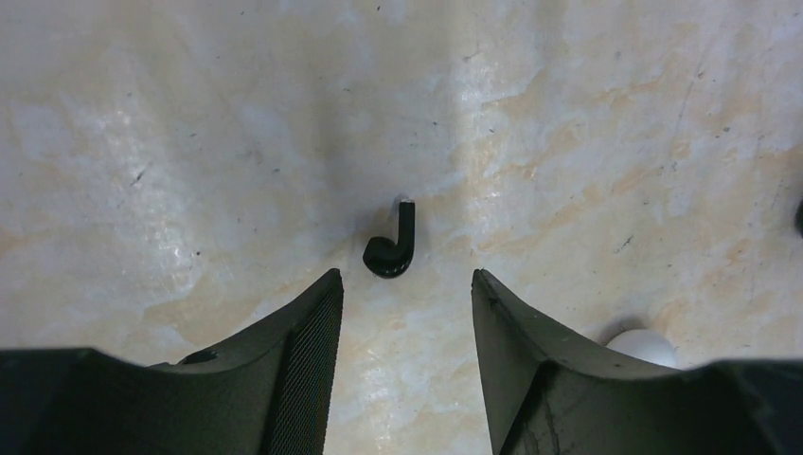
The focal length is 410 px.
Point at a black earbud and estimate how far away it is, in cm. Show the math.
Position in the image: (385, 256)
Endpoints: (373, 272), (414, 221)
Span in the image = √((414 − 373)² + (272 − 221)²) = 65 px
Physical span ≈ 2.6 cm
Depth = focal length × physical span / span in the image = 410 × 2.6 / 65 = 16.4 cm
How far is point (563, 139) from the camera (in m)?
0.167
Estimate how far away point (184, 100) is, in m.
0.131
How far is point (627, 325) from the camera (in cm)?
21.8
